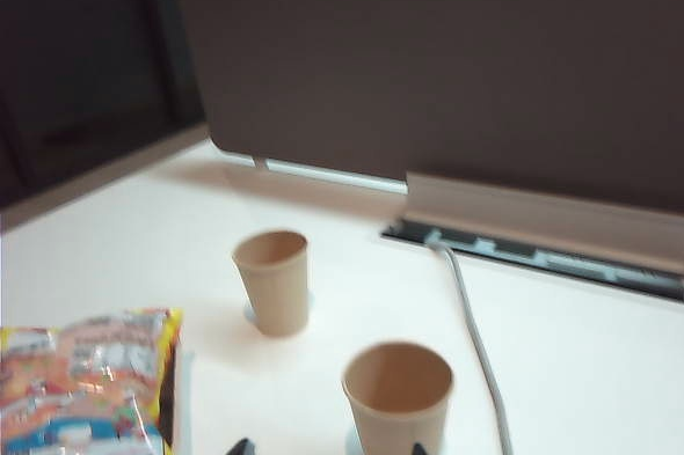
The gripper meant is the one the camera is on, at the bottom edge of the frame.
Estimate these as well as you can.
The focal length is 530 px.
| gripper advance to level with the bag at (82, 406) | 172 mm. |
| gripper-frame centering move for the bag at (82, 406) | 185 mm left / 184 mm down. |
